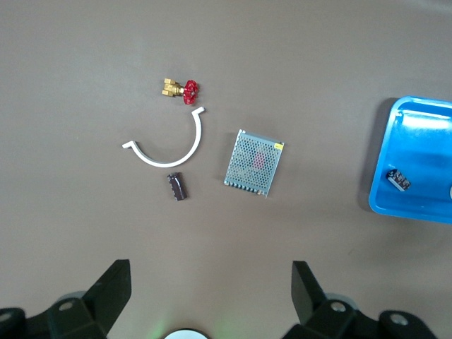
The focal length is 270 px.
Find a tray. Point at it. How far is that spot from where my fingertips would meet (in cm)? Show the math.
Where the fingertips would meet: pixel (211, 275), depth ≈ 16.4 cm
Tray: pixel (417, 142), depth ≈ 61.7 cm
Forward = object depth - fingertip depth = 61.7 - 16.4 = 45.3 cm
Right of the fingertips ≈ 44.0 cm
Down from the fingertips ≈ -13.1 cm
Total distance = sqrt(forward^2 + right^2 + down^2) = sqrt(45.3^2 + 44.0^2 + (-13.1)^2) = 64.5 cm
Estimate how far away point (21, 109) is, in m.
0.615
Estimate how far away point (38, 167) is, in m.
0.639
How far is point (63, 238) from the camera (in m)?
0.669
